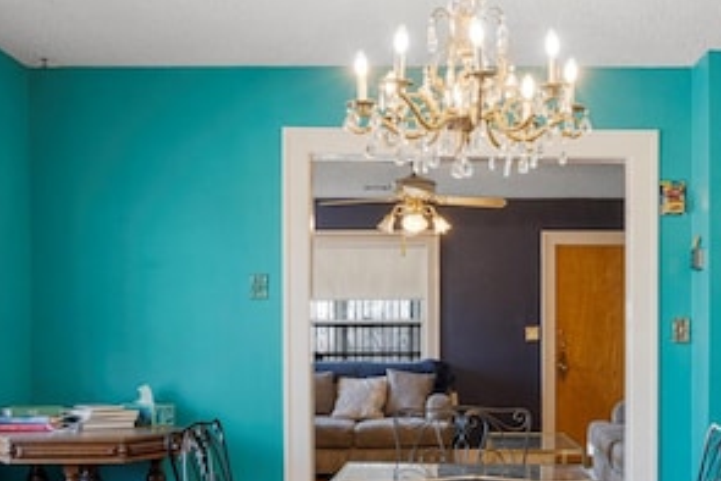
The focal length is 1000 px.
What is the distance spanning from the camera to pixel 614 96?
474 cm

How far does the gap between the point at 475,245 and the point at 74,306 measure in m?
5.02

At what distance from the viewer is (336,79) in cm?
489

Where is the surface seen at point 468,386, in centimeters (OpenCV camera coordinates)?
(101, 137, 920)

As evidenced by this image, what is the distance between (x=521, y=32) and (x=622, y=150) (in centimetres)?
83

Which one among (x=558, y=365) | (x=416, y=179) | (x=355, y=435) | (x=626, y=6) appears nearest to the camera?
(x=626, y=6)

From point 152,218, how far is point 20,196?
60 cm

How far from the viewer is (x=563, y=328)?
30.2 feet

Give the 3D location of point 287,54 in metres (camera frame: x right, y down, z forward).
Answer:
(-0.32, -0.83, 4.70)

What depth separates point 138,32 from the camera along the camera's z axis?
175 inches

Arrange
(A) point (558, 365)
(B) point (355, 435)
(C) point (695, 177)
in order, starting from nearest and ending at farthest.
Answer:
(C) point (695, 177) < (B) point (355, 435) < (A) point (558, 365)

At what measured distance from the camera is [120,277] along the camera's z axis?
16.1ft

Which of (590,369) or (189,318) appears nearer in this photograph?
(189,318)

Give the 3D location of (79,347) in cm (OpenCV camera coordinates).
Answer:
(-133, 52, 490)

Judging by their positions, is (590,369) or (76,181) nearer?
(76,181)

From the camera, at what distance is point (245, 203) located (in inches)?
192

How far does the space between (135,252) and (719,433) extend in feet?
9.73

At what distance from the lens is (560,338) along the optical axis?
9200 millimetres

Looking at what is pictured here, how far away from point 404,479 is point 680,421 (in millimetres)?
2066

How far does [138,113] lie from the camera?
497cm

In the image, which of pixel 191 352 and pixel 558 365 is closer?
pixel 191 352

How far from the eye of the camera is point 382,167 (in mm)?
8119

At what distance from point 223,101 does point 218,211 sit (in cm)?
52
